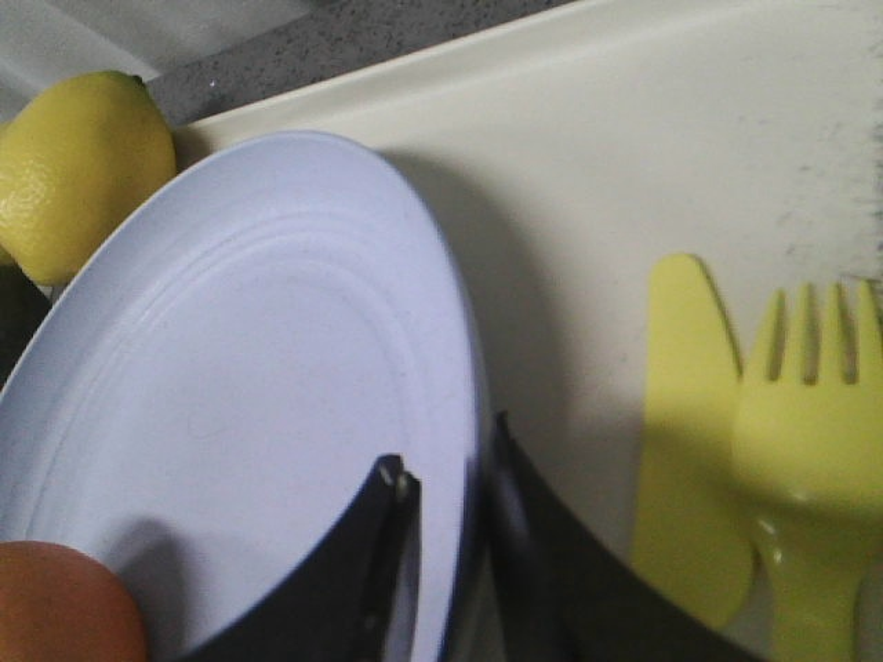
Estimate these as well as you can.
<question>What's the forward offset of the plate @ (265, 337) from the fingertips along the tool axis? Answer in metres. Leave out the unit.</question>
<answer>0.097</answer>
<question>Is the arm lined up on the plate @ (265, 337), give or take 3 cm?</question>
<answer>nope</answer>
